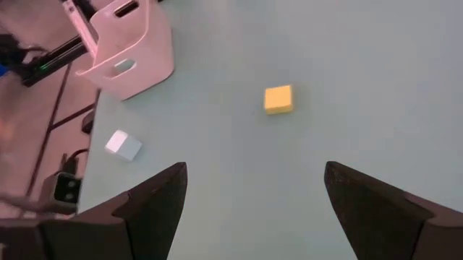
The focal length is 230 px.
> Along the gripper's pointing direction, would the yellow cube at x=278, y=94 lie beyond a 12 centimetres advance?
Yep.
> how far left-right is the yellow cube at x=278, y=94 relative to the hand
Right by 0.043 metres.
